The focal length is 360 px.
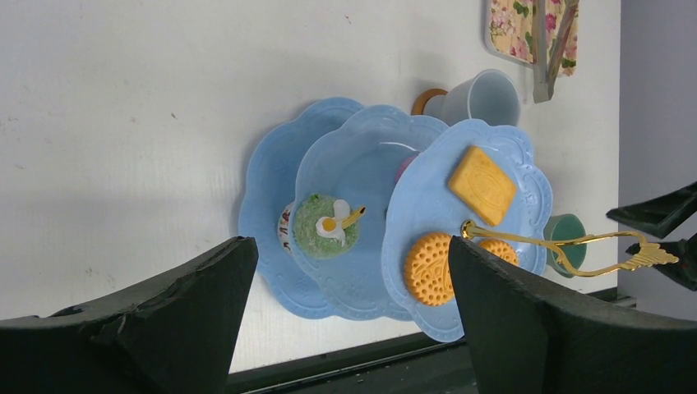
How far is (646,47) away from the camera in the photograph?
0.704 meters

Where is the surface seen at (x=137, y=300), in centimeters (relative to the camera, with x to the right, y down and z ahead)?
(-4.9, 2.3, 8.0)

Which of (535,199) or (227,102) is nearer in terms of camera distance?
(535,199)

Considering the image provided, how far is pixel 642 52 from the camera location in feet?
2.325

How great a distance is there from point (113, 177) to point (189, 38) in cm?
15.6

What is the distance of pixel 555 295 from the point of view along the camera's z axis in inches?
3.33

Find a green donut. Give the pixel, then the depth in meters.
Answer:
(326,226), 0.281 meters

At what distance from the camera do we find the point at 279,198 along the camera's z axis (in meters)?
0.392

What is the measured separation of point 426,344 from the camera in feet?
1.654

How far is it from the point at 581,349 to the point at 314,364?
0.410 meters

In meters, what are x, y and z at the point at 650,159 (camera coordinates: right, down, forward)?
(0.600, -0.084, 0.709)

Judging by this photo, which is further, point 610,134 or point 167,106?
point 610,134

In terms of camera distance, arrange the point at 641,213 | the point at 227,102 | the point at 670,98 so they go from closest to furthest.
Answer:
1. the point at 227,102
2. the point at 641,213
3. the point at 670,98

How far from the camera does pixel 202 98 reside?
1.193ft

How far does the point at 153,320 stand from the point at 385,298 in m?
0.278

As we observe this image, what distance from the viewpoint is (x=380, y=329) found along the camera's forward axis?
1.523 ft

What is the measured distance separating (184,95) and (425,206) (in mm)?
271

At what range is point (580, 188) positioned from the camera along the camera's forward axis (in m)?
0.653

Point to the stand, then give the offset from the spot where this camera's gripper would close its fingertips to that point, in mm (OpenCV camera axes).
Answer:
[362,164], offset (10, -53, 187)
